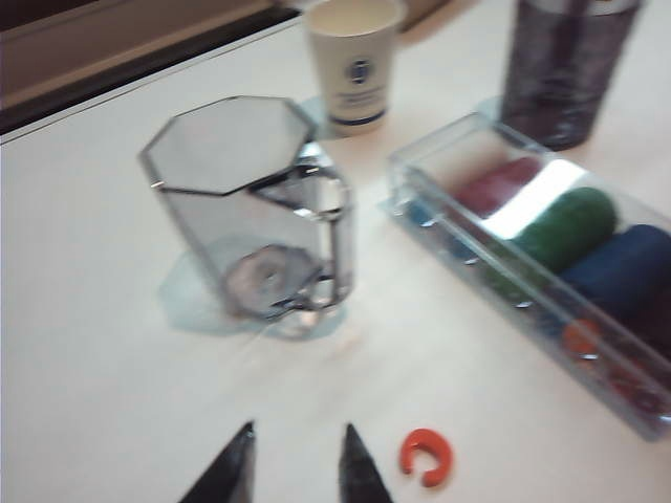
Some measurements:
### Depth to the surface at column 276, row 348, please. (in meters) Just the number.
0.262

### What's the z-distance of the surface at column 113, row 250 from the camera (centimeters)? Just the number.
32.7

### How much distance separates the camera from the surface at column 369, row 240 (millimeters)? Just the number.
311

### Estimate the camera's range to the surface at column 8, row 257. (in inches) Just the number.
13.1

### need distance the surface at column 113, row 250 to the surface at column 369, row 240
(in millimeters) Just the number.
175

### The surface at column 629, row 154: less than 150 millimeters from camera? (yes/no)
No

